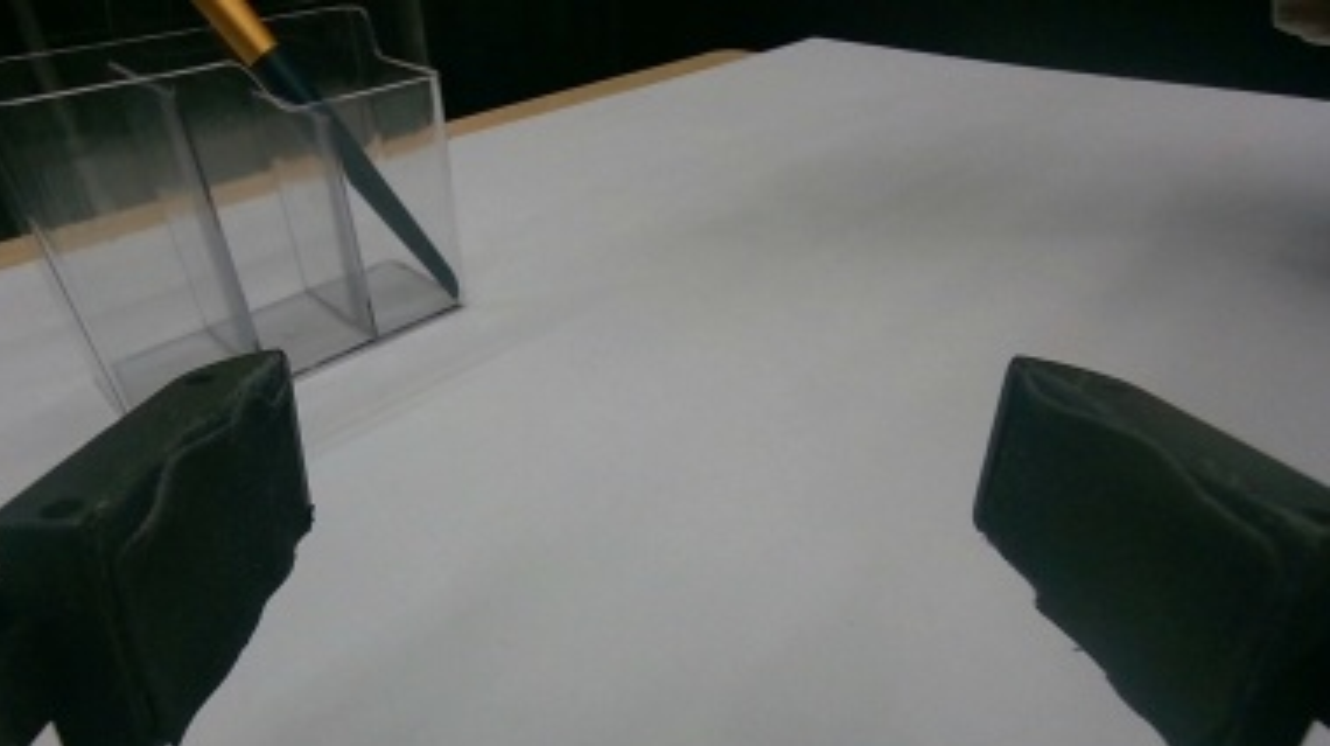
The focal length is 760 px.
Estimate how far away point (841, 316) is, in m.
0.290
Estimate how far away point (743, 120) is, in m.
0.506
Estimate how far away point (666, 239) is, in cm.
35.1
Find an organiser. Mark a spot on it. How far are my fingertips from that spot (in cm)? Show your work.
Where the fingertips would meet: pixel (656, 434), depth ≈ 11.2 cm
Organiser: pixel (218, 250), depth ≈ 22.6 cm
Forward = object depth - fingertip depth = 22.6 - 11.2 = 11.4 cm
Right of the fingertips ≈ -12.0 cm
Down from the fingertips ≈ -5.3 cm
Distance = sqrt(forward^2 + right^2 + down^2) = sqrt(11.4^2 + (-12.0)^2 + (-5.3)^2) = 17.4 cm
